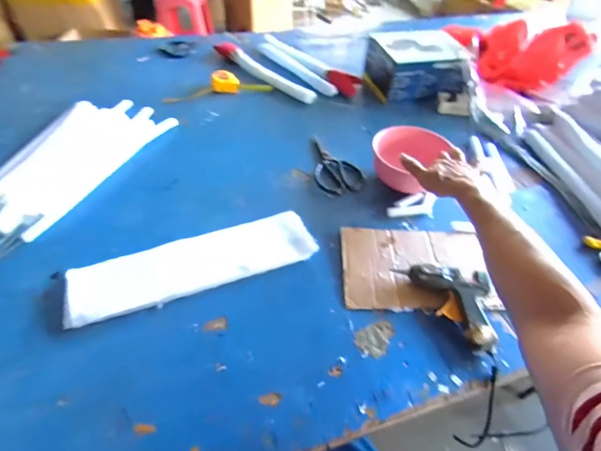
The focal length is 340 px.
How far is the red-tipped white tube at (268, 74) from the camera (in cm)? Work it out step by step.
Edge pixels: (216, 44), (314, 101)
Physical span parallel to the image plane ≈ 30.6 cm
Span in pixels = sqrt((314 - 216)^2 + (101 - 44)^2) = 113 px
Distance = focal length * physical span / span in pixels = 340 * 30.6 / 113 = 92.1 cm
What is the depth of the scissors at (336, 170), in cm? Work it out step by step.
Edge pixels: (311, 140), (365, 179)
Physical span parallel to the image plane ≈ 13.5 cm
Span in pixels = sqrt((365 - 311)^2 + (179 - 140)^2) = 67 px
Distance = focal length * physical span / span in pixels = 340 * 13.5 / 67 = 68.5 cm
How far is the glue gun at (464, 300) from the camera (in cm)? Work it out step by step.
Edge pixels: (395, 268), (486, 351)
Physical span parallel to the image plane ≈ 17.4 cm
Span in pixels = sqrt((486 - 395)^2 + (351 - 268)^2) = 123 px
Distance = focal length * physical span / span in pixels = 340 * 17.4 / 123 = 48.1 cm
